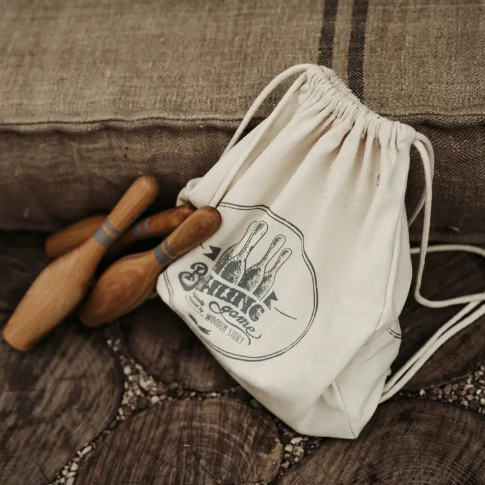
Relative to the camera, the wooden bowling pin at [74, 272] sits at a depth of 75.6 centimetres.
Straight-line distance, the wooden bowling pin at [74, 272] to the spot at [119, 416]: 12.7 centimetres.
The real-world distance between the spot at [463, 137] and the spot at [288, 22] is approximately 17.8 centimetres.
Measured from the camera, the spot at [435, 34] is 73.8 centimetres away.
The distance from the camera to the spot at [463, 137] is 71.8 centimetres.
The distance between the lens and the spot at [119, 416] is 75.6 centimetres.
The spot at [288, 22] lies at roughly 76.4 centimetres from the camera.
